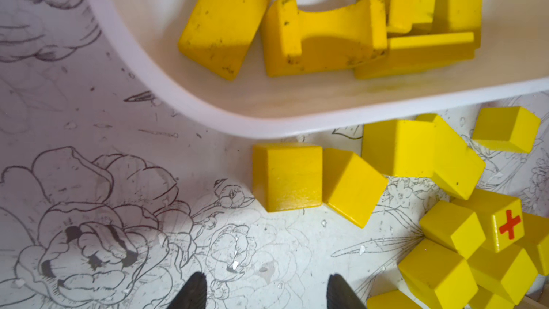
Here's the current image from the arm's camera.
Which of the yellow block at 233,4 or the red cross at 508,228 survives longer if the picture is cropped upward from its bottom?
the yellow block
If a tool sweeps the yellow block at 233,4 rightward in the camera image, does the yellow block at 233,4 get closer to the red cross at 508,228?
yes
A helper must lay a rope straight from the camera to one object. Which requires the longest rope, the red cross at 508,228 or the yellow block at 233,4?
the red cross
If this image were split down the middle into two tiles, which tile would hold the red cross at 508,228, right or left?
right
